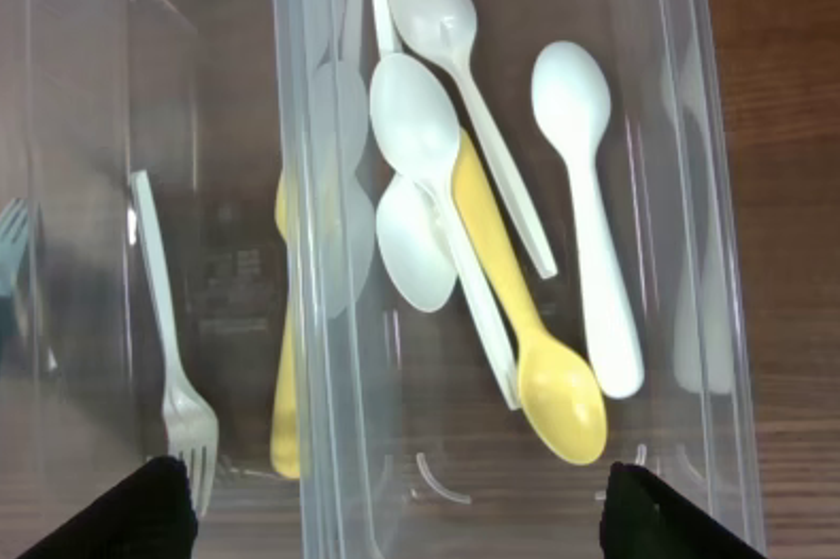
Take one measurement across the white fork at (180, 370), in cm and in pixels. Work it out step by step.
Actual size ≈ 16.7 cm
Edges: (145, 172), (206, 509)
Size in pixels = √((206 - 145)² + (509 - 172)²) = 342 px
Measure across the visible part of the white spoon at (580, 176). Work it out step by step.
Actual size ≈ 15.4 cm
Edges: (564, 44), (607, 394)
Size in pixels = √((607 - 564)² + (394 - 44)²) = 353 px
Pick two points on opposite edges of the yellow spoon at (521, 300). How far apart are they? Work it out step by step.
Actual size ≈ 14.4 cm
Edges: (461, 149), (587, 463)
Size in pixels = √((587 - 461)² + (463 - 149)²) = 338 px
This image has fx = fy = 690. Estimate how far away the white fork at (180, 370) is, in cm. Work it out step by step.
Distance from the camera = focal length · actual size / size in pixels = 690 · 16.7 / 342 = 33.7 cm
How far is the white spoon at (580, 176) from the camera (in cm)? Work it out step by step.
Distance from the camera = focal length · actual size / size in pixels = 690 · 15.4 / 353 = 30.1 cm
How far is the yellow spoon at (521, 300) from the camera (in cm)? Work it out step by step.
Distance from the camera = focal length · actual size / size in pixels = 690 · 14.4 / 338 = 29.4 cm
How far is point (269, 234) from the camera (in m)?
0.33
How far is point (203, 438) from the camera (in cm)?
33.0
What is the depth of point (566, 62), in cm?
30.5
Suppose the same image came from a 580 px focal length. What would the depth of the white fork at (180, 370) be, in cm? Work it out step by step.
Distance from the camera = focal length · actual size / size in pixels = 580 · 16.7 / 342 = 28.3 cm
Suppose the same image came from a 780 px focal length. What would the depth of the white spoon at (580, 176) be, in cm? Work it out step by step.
Distance from the camera = focal length · actual size / size in pixels = 780 · 15.4 / 353 = 34.0 cm
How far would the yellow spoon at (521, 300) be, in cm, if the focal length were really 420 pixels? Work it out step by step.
Distance from the camera = focal length · actual size / size in pixels = 420 · 14.4 / 338 = 17.9 cm
